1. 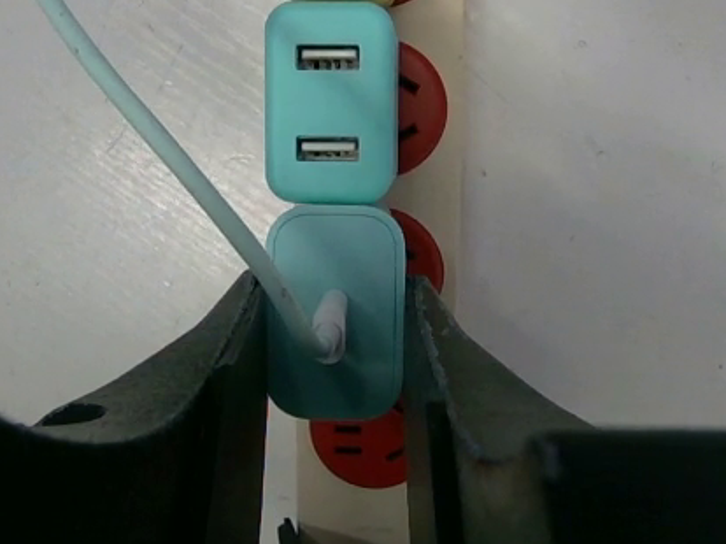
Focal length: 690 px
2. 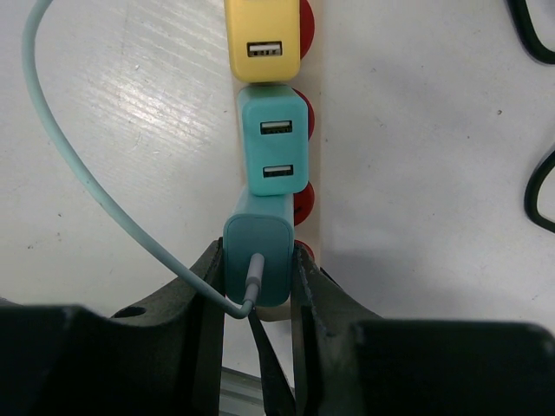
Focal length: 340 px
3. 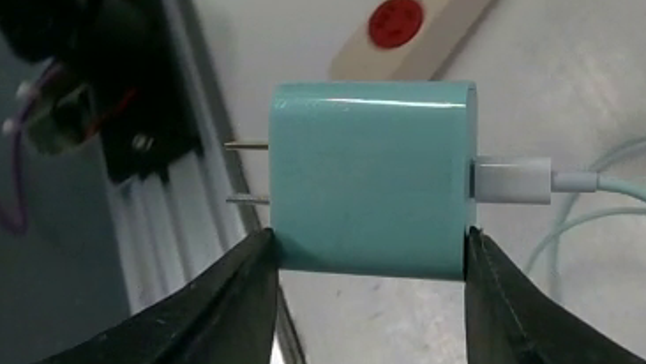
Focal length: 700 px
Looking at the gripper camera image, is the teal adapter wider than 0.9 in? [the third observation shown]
yes
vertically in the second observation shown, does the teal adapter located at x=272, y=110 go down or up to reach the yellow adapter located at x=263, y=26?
up
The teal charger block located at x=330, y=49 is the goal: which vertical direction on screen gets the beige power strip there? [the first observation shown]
up
